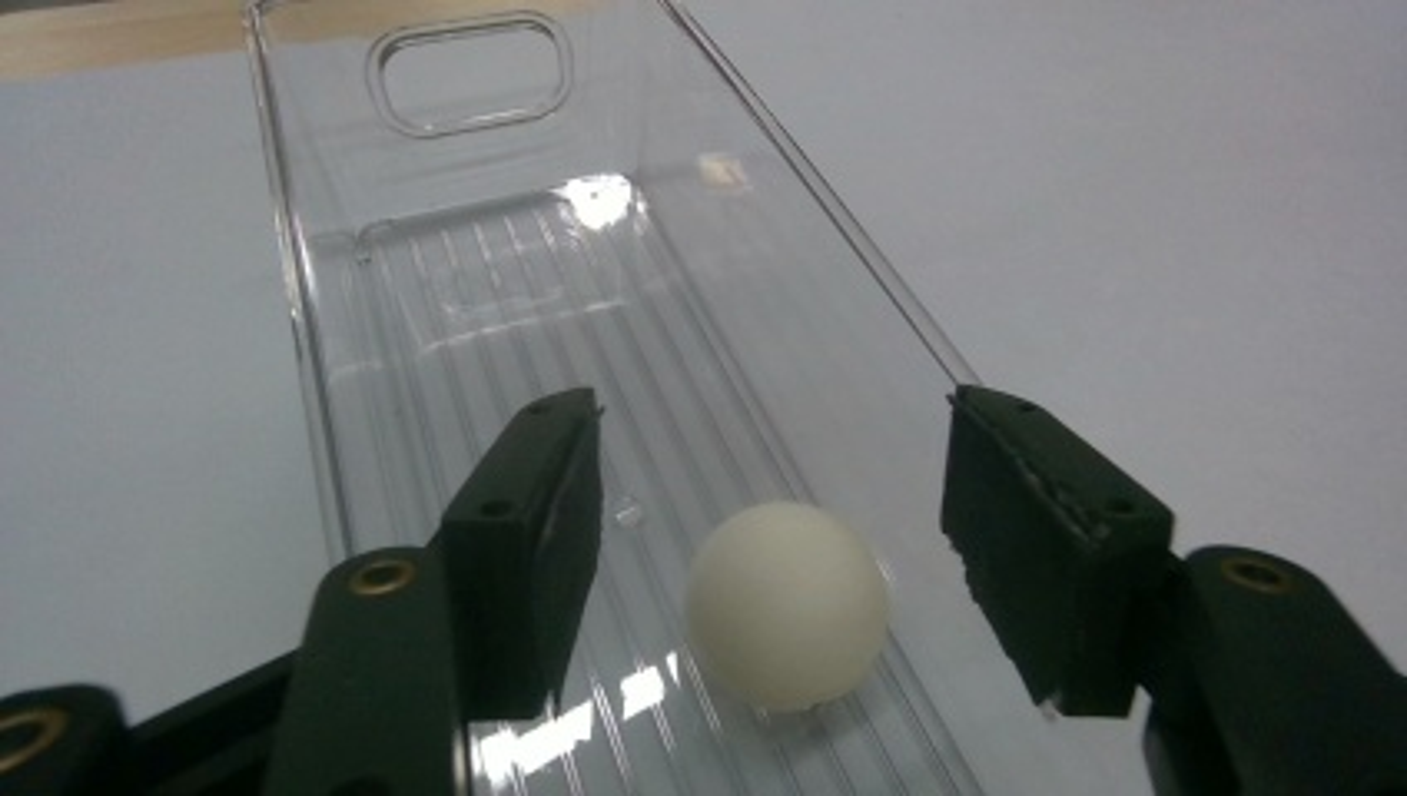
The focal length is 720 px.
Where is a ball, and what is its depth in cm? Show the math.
Position in the image: (788, 605)
Endpoints: (789, 502), (789, 711)
Span in the image = 711 - 502 = 209 px
True span ≈ 4.0 cm
Distance from the camera = focal length · true span / span in the image = 720 · 4.0 / 209 = 13.8 cm
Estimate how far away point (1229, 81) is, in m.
0.322
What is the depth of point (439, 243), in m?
0.228
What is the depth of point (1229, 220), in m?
0.266
